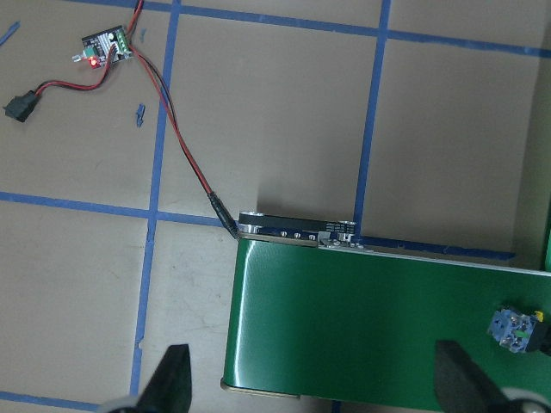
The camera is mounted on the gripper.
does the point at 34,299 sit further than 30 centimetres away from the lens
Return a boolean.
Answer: true
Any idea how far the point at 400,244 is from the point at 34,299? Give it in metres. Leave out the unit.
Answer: 0.441
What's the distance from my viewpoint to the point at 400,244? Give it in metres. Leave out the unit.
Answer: 0.468
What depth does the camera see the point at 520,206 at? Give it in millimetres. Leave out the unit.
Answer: 464
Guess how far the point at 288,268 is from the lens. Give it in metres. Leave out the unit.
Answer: 0.397
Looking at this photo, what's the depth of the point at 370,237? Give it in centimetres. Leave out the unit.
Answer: 46.8
